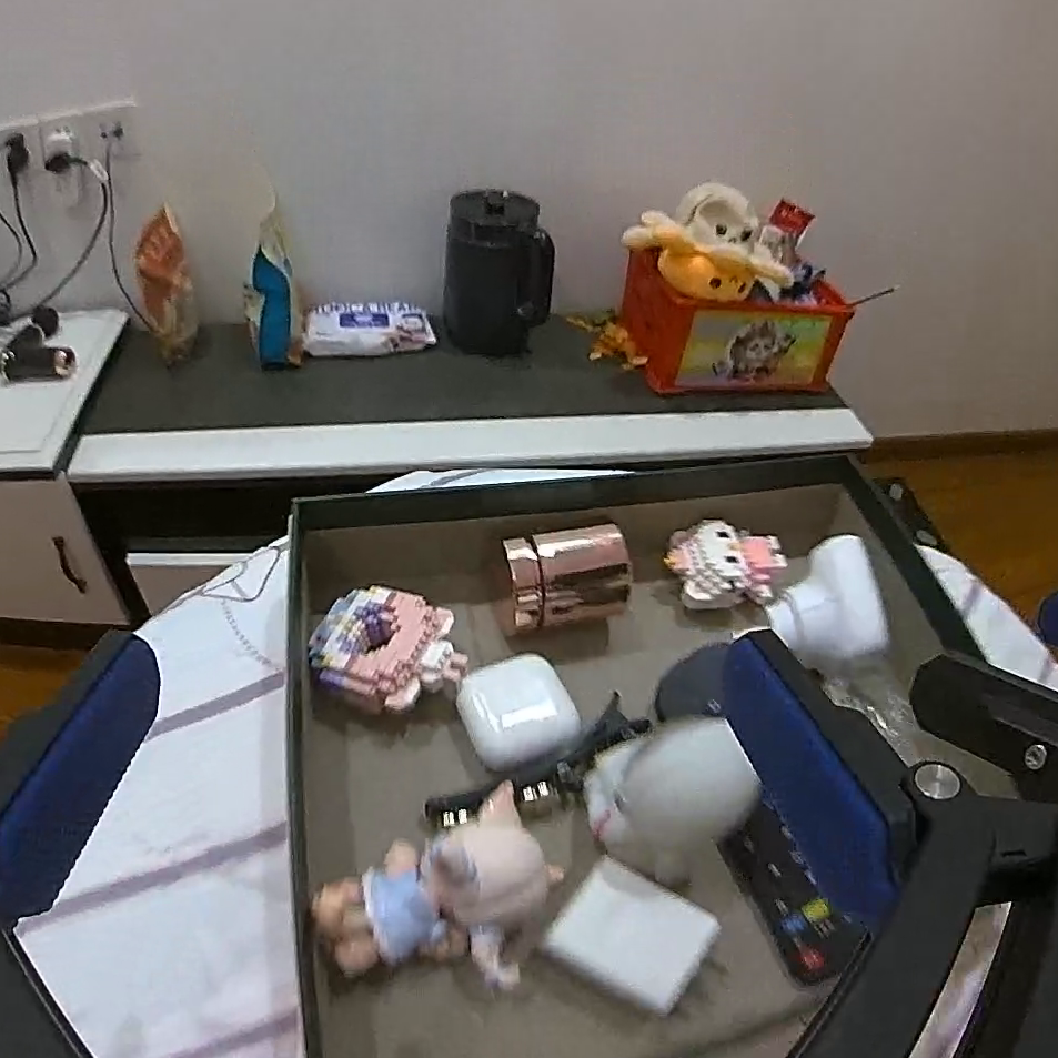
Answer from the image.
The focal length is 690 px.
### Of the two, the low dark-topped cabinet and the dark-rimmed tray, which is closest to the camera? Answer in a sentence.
Of the low dark-topped cabinet and the dark-rimmed tray, the lower depth value goes to the dark-rimmed tray.

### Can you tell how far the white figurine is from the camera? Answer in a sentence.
The photo places the white figurine at a depth of 18.1 cm.

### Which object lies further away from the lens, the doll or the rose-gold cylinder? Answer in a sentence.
Of the doll and the rose-gold cylinder, the more remote from the camera is the rose-gold cylinder.

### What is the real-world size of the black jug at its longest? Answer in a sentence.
The object referred to as the black jug is roughly 25.8 cm long.

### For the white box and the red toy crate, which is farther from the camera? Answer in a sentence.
As for the white box and the red toy crate, the farther away is the red toy crate.

